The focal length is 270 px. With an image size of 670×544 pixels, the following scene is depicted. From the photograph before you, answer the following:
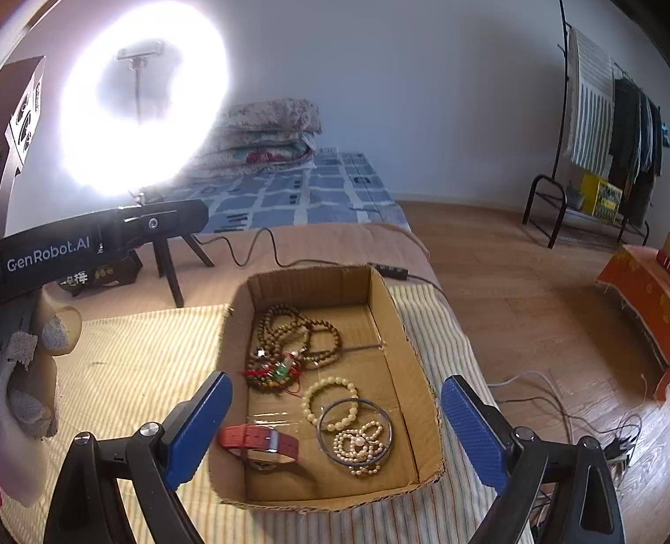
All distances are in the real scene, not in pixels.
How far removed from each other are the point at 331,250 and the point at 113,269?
442 mm

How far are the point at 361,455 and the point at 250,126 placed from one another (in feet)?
3.680

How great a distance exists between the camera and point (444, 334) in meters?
0.323

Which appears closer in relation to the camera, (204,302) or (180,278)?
(204,302)

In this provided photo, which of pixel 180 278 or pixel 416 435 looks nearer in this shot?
pixel 416 435

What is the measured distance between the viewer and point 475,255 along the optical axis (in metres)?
1.140

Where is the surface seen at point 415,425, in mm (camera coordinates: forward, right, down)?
(205, 72, 134)

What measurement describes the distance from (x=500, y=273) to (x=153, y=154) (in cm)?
121.6

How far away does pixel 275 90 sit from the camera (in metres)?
1.274

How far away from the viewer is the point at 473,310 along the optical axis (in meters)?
0.835

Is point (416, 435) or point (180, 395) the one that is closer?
point (416, 435)

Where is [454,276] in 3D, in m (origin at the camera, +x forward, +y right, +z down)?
(1.001, 0.472, 0.010)

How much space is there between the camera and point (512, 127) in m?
1.334

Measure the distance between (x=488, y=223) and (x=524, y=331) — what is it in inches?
36.54

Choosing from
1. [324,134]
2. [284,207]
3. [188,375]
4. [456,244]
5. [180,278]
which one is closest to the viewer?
[188,375]

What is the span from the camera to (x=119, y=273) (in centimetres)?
42.0

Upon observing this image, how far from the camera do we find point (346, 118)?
140.2cm

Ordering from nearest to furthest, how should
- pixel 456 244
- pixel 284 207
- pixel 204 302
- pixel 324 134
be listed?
pixel 204 302 < pixel 284 207 < pixel 456 244 < pixel 324 134

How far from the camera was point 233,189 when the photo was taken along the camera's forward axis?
0.927 metres

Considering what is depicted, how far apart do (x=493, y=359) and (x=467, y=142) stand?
4.574 ft

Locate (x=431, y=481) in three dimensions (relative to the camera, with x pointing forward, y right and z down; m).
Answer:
(0.134, 0.066, 0.140)

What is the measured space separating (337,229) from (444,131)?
1334 millimetres

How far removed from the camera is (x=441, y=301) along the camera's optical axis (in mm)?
394
